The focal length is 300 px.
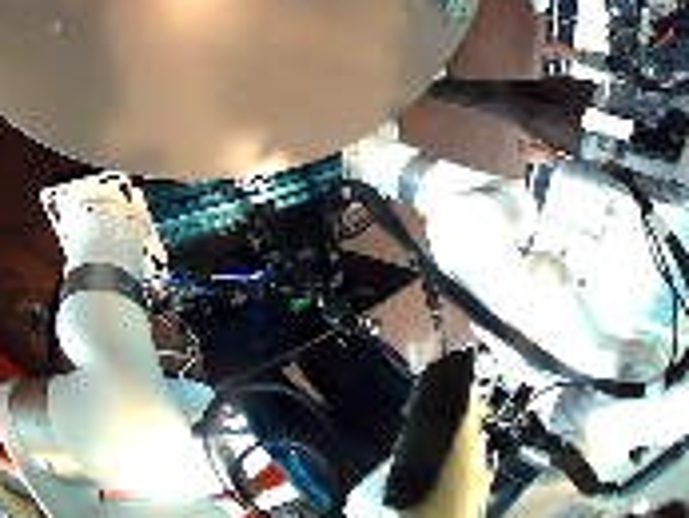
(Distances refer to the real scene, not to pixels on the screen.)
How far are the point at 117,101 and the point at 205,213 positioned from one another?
218 mm

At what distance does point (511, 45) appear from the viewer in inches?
65.95

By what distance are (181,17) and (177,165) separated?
15.8 cm

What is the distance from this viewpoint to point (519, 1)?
1.46m

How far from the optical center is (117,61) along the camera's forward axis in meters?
0.21

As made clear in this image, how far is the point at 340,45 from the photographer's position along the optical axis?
314mm

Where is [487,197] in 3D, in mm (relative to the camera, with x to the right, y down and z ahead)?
(168, -62, 332)

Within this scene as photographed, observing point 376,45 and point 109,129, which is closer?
point 109,129

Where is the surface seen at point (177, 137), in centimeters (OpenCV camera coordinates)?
(-18.4, -11.2, 28.8)

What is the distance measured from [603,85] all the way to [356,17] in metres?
0.31

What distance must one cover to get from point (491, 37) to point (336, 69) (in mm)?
1944

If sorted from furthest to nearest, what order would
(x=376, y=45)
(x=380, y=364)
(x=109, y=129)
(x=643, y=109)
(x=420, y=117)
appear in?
1. (x=420, y=117)
2. (x=380, y=364)
3. (x=376, y=45)
4. (x=109, y=129)
5. (x=643, y=109)

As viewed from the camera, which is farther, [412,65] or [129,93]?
[412,65]

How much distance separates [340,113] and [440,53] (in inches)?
8.81

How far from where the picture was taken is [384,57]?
0.36 meters

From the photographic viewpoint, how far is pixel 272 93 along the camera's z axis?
0.31m

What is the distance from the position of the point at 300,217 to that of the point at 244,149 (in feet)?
0.69

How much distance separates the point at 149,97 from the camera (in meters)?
0.25

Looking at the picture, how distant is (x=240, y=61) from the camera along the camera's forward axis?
269 millimetres

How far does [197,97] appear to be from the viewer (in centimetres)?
27.1

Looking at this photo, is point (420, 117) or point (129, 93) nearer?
point (129, 93)

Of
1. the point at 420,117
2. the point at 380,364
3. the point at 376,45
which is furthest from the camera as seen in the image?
the point at 420,117

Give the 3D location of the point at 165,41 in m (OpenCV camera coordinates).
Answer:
(-0.186, -0.186, 0.218)
